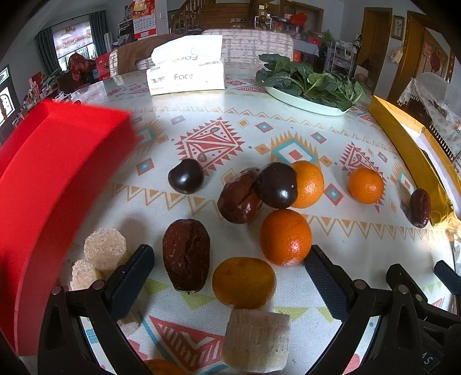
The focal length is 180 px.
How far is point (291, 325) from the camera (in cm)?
8.3
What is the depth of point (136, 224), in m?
0.12
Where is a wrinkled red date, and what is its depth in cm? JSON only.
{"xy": [186, 260], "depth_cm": 8.7}
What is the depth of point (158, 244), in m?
0.12
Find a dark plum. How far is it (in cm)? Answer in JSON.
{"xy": [277, 185], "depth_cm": 9.6}
